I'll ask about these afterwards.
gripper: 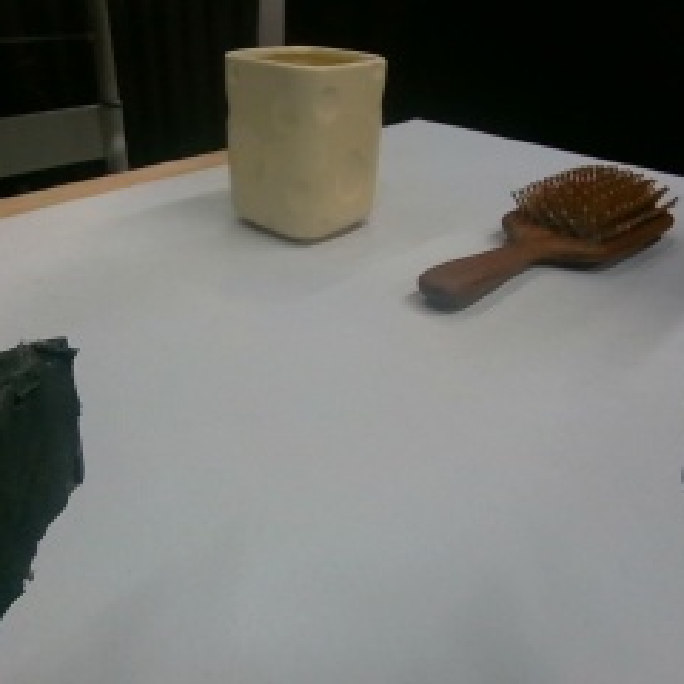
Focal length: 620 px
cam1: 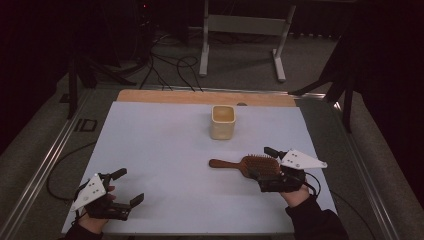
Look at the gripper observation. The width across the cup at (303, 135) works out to 97 mm.
